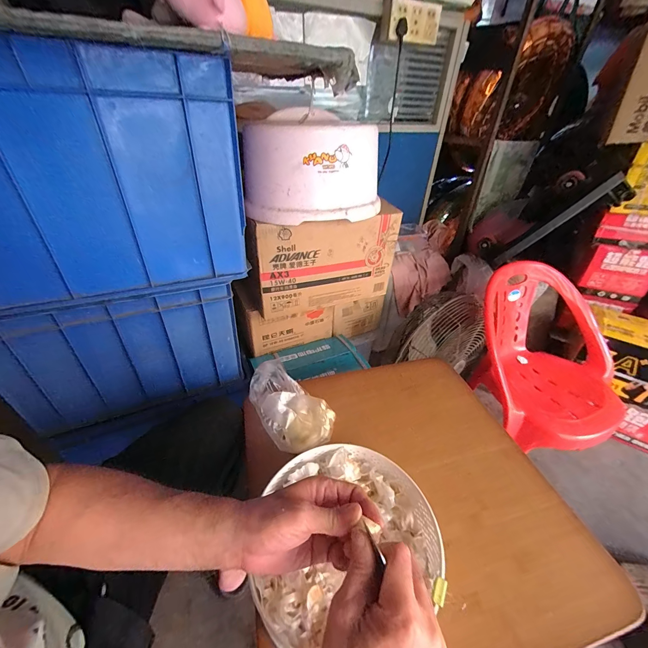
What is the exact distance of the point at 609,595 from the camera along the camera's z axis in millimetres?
380

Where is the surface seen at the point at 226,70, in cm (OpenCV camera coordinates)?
(-14.8, -38.7, 45.7)

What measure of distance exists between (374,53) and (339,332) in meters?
0.869

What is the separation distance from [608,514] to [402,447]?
87.1cm

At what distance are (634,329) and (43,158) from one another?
1.588m

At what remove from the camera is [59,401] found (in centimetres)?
66.7

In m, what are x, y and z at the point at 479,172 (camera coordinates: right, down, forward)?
(0.620, -0.604, 1.198)

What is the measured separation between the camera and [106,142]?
0.482 metres

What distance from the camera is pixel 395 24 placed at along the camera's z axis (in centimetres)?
85.5

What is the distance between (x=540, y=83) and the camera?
1.127 meters

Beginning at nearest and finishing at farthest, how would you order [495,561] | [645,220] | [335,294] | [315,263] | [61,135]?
[495,561] → [61,135] → [315,263] → [335,294] → [645,220]

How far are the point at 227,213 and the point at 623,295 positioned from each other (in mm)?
1379

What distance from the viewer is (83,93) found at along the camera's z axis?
16.33 inches

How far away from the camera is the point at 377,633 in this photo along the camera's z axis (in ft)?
0.686

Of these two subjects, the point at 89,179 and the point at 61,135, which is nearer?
the point at 61,135

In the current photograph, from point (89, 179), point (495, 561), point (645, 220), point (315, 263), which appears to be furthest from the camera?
point (645, 220)

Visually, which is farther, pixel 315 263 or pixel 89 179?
pixel 315 263

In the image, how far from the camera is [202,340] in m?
0.731

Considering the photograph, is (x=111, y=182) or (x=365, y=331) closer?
(x=111, y=182)

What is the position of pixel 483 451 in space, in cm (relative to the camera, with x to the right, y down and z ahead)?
(28.4, 22.8, 53.6)

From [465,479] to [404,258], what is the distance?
0.920 meters

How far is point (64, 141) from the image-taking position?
465 millimetres

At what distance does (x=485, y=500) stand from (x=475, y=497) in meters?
0.015
